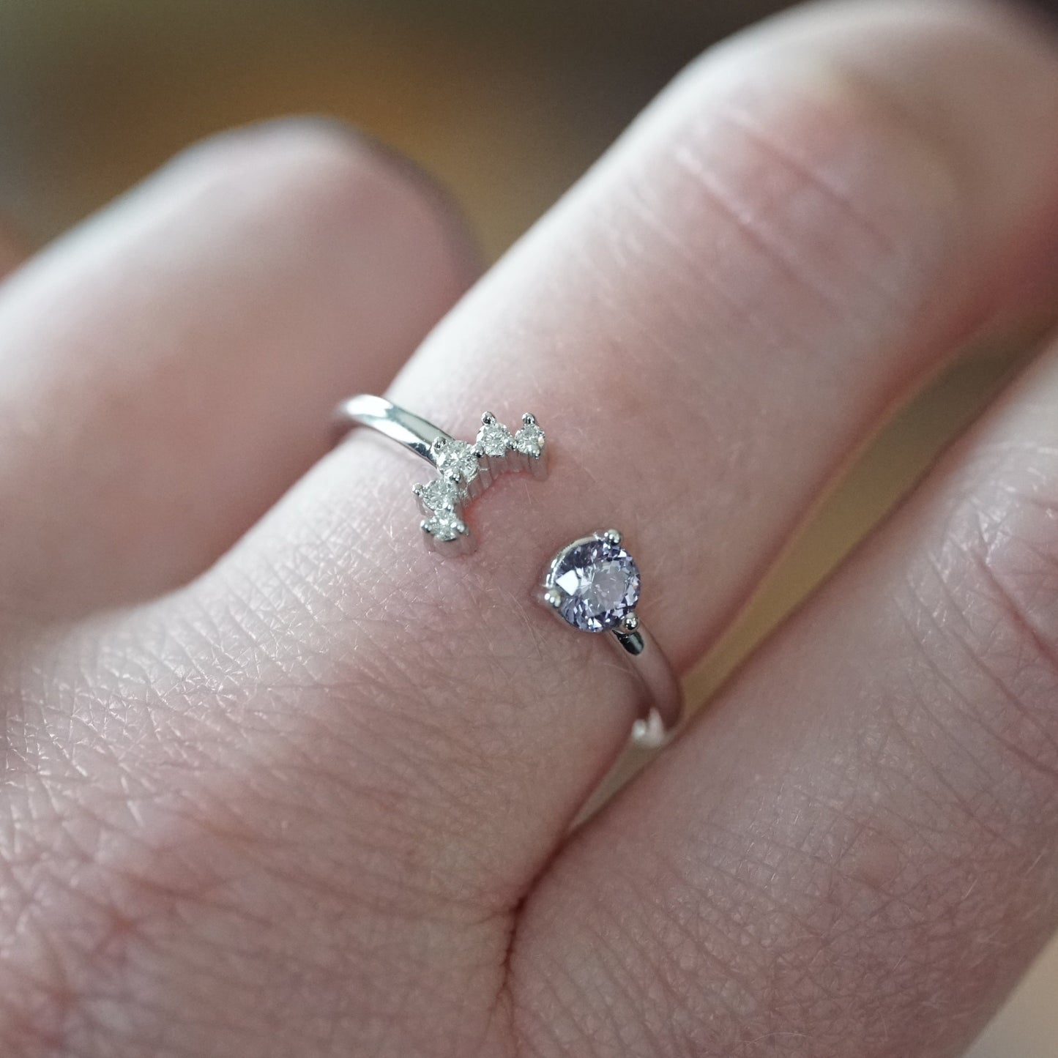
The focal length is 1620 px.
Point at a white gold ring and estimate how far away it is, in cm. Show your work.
Pixel: (570, 575)
Opposite edges: (364, 394), (682, 714)
Size in the image = √((682 - 364)² + (714 - 394)²) = 451 px
True size ≈ 1.9 cm
Distance = focal length · true size / size in the image = 1620 · 1.9 / 451 = 6.8 cm
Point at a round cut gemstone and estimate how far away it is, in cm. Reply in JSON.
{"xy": [596, 585], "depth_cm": 6.9}
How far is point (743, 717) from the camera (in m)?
0.073
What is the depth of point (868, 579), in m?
0.073
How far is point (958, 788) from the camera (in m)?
0.069
